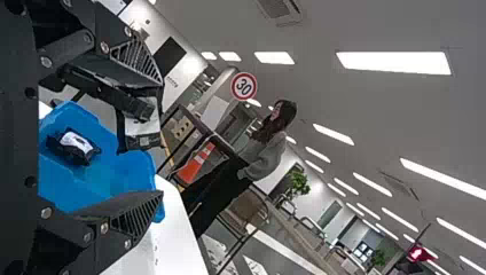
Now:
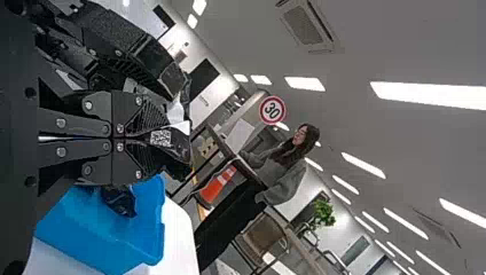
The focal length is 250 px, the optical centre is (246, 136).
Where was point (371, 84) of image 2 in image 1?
[338, 54]
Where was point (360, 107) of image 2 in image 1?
[328, 78]
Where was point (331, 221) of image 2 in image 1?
[307, 190]
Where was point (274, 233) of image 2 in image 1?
[254, 205]
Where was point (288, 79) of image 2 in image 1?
[257, 54]
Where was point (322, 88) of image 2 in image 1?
[292, 62]
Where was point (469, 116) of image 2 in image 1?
[424, 80]
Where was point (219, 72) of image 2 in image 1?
[186, 51]
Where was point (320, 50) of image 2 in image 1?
[287, 23]
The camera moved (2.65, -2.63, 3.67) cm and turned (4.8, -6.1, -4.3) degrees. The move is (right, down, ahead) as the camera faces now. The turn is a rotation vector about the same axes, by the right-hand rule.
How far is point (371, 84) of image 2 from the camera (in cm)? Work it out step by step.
Same point in image 1: (338, 54)
Lens distortion: small
Corrected for the turn = (338, 54) rotated by (-4.8, 6.1, 4.3) degrees = (372, 82)
Disparity in y = 82 - 84 = -2 px, too small to triangulate
Depth by eye ≈ 289.9 cm
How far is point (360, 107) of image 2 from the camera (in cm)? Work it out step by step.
Same point in image 1: (328, 78)
Lens distortion: small
Corrected for the turn = (328, 78) rotated by (-4.8, 6.1, 4.3) degrees = (361, 105)
Disparity in y = 105 - 107 = -2 px, too small to triangulate
Depth by eye ≈ 347.4 cm
